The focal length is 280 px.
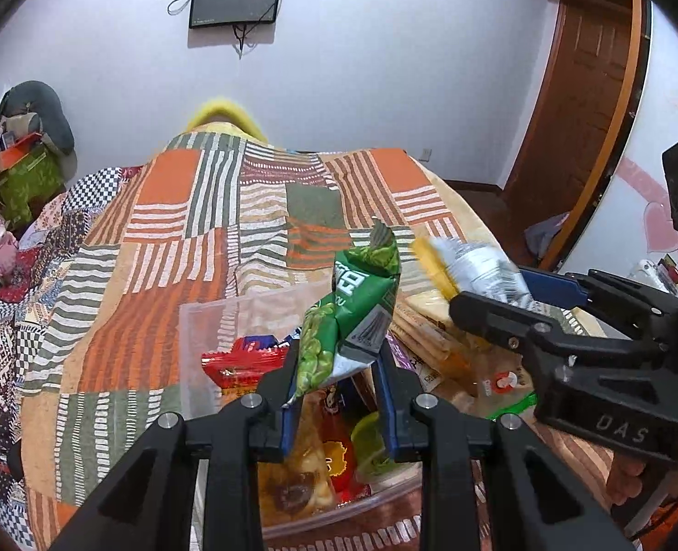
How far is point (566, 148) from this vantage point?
132.7 cm

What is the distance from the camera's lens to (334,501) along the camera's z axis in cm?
12.0

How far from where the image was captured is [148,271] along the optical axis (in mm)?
361

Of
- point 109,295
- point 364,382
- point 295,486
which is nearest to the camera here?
point 295,486

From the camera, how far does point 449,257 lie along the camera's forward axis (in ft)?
0.431

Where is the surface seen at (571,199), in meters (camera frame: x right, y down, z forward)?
(1.581, -0.524, 1.385)

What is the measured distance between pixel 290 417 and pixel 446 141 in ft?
6.587

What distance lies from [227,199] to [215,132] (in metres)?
0.302

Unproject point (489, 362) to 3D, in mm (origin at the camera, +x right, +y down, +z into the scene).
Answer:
(98, 57, 159)

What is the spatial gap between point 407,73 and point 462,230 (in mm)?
1300

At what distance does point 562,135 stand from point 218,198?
84.94 inches

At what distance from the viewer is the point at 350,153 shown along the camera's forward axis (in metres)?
0.664

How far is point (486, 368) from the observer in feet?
0.526

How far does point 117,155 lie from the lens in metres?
1.047

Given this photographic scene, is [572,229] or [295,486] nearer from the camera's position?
[295,486]

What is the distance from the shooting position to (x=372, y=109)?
1.392 m

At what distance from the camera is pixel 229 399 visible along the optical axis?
5.32 inches

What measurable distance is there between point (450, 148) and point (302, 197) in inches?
65.70

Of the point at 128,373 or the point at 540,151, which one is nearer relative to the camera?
the point at 128,373

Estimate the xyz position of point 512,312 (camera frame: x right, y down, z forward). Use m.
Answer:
(0.071, 0.015, 0.099)

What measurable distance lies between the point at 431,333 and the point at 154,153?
156.8 centimetres

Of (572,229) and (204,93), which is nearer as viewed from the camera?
(572,229)

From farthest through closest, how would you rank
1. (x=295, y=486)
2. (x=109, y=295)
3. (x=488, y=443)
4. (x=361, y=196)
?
(x=361, y=196)
(x=109, y=295)
(x=295, y=486)
(x=488, y=443)
